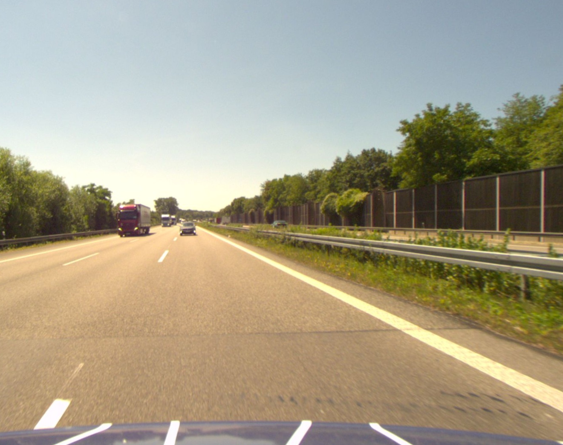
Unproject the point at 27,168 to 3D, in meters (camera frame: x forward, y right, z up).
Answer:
(32.71, -24.61, 5.30)

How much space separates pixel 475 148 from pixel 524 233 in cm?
1093

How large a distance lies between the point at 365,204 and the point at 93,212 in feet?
137

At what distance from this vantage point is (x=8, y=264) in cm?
1448

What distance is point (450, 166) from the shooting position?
145 ft

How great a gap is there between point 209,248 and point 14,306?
15187 mm

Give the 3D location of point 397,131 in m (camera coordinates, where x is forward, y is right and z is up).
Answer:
(47.26, 11.51, 9.76)

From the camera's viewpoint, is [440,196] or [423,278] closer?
[423,278]

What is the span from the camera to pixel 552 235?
30.5 m

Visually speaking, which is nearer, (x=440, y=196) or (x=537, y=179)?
(x=537, y=179)

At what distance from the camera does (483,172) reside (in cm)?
4275

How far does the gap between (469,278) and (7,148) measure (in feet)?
119

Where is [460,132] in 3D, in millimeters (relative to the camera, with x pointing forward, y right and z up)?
(44005, 16202, 8684)

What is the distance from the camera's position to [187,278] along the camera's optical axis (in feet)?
35.5

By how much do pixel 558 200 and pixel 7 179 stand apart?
42.4 metres

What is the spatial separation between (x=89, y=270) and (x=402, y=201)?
44741mm

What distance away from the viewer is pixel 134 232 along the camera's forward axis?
43.3 meters

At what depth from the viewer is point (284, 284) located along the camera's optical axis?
32.7ft

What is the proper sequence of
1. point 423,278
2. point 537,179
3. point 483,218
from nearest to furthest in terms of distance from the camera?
point 423,278 < point 537,179 < point 483,218

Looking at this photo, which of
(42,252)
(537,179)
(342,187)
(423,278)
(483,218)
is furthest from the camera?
(342,187)

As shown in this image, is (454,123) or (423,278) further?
(454,123)

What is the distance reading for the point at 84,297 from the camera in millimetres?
7917

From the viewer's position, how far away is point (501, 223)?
38.1m
